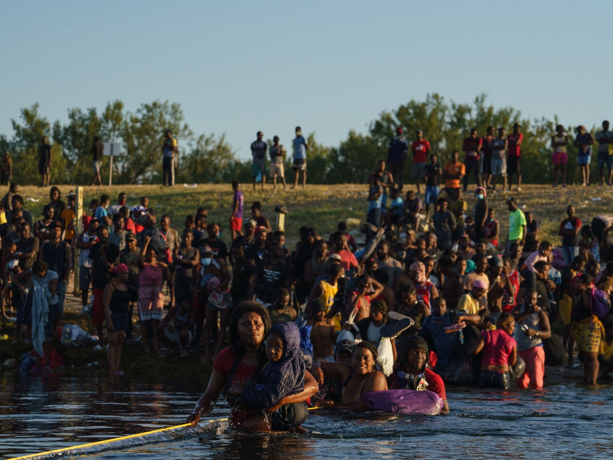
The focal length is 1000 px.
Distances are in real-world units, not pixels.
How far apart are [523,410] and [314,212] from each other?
19.8 m

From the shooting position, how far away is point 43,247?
689 inches

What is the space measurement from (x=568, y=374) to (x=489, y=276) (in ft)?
7.65

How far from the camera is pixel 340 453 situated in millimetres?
8360

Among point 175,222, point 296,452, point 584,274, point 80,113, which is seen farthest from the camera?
point 80,113

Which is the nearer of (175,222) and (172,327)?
(172,327)

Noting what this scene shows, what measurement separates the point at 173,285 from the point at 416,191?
15073mm

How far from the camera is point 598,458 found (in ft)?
27.8

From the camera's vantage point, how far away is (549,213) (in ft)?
97.7

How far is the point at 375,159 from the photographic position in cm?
7339

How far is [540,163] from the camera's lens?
69.2 meters

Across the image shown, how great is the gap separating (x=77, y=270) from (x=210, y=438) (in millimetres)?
12603

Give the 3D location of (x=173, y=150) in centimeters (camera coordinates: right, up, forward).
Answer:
(-453, 271, 3390)

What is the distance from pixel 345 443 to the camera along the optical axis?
898 centimetres

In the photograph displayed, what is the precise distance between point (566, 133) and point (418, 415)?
19900 mm

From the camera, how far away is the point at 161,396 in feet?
42.1

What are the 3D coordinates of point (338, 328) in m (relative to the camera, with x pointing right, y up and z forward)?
(0.47, -1.45, 14.70)

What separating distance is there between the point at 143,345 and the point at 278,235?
294 cm

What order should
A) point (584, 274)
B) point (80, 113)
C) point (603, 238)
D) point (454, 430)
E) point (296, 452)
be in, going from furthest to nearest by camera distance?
point (80, 113) → point (603, 238) → point (584, 274) → point (454, 430) → point (296, 452)

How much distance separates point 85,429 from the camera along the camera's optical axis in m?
9.21

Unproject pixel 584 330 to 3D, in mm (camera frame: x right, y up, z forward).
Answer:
(4426, -1602, 15886)

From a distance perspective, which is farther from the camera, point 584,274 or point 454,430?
point 584,274
